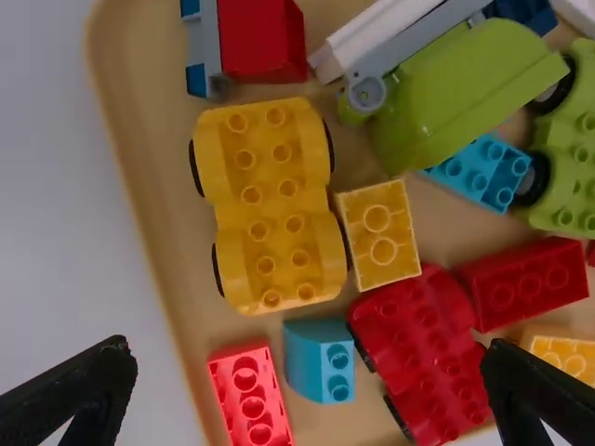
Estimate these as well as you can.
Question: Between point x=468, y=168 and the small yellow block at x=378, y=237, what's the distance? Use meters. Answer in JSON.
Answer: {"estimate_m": 0.059}

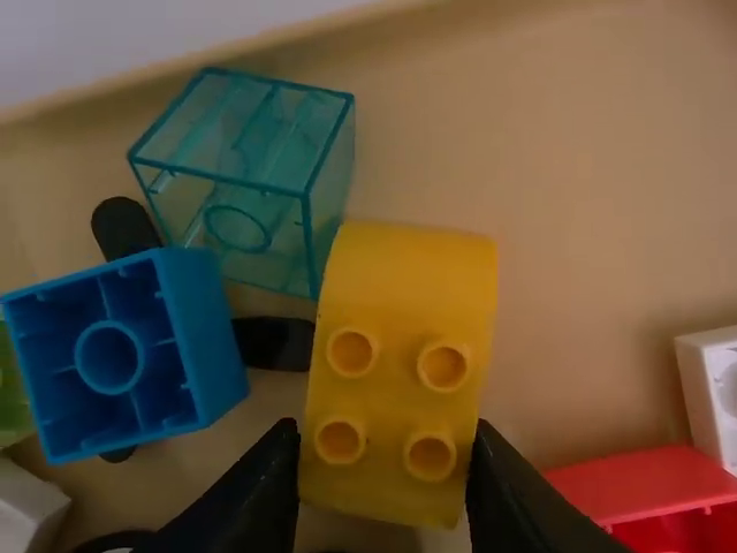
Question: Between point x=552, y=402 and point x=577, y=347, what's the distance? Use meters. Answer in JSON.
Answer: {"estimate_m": 0.013}

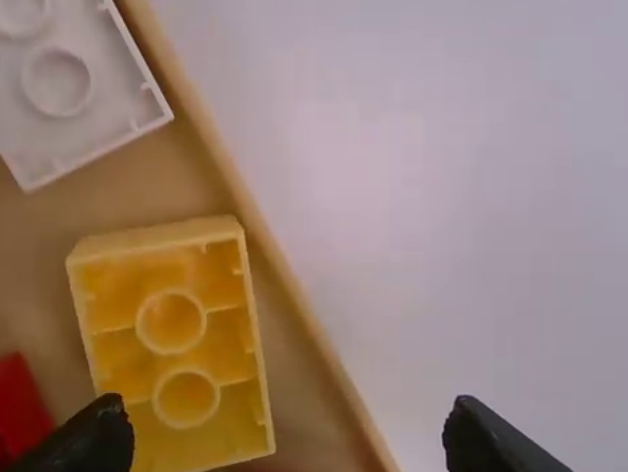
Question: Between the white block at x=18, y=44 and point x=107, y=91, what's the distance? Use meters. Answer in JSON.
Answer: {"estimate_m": 0.018}

